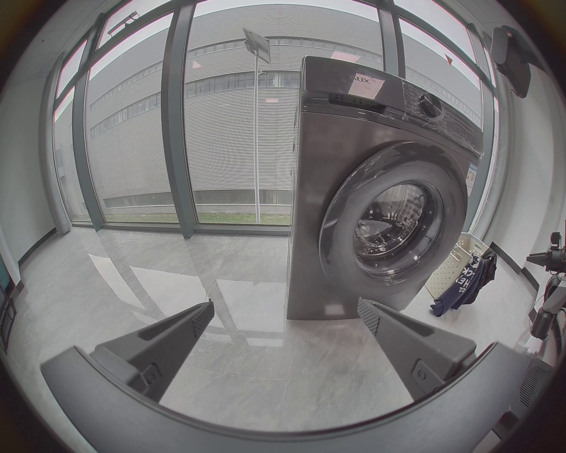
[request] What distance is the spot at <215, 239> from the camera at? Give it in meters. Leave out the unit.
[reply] 1.127
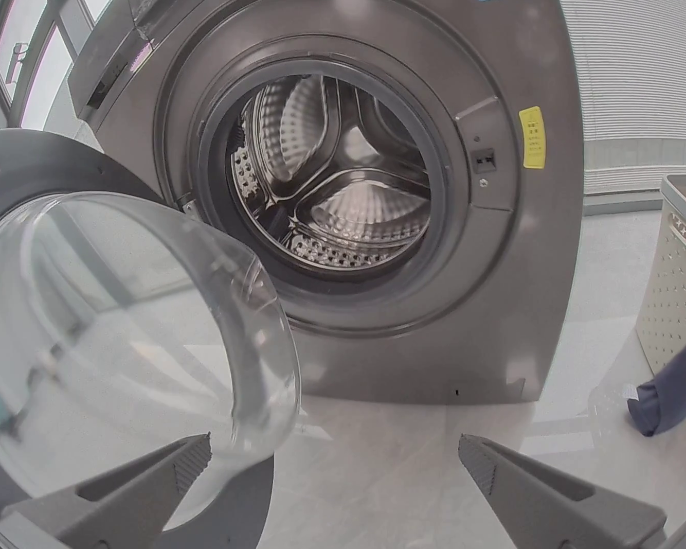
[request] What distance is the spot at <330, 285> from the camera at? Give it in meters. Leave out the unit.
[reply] 0.423
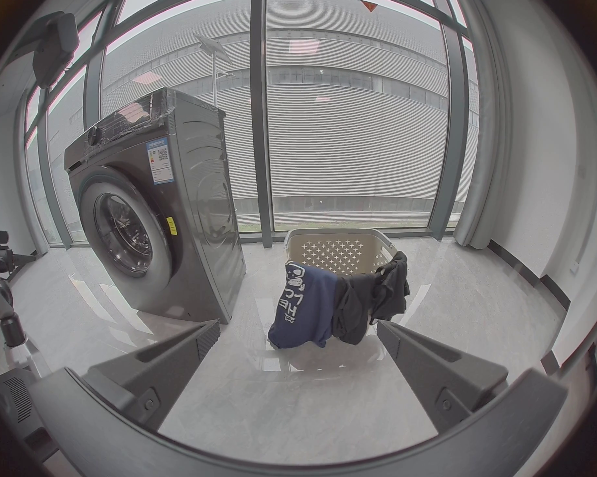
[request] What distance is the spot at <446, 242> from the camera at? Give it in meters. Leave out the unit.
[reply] 1.245
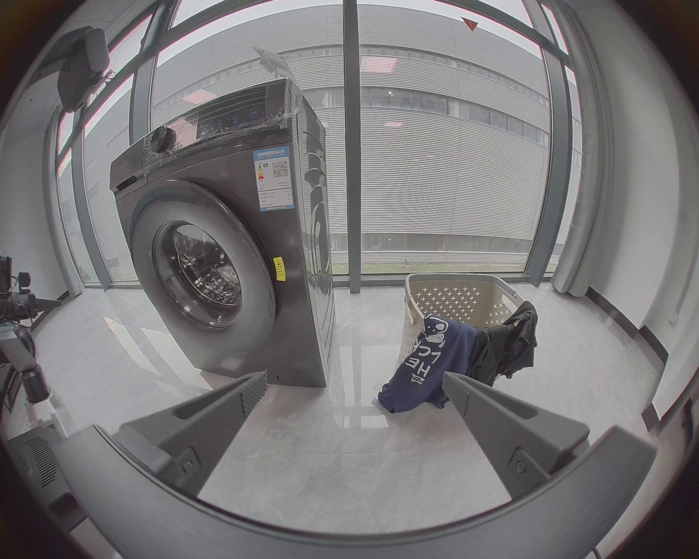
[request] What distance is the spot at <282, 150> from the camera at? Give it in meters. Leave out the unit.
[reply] 0.270
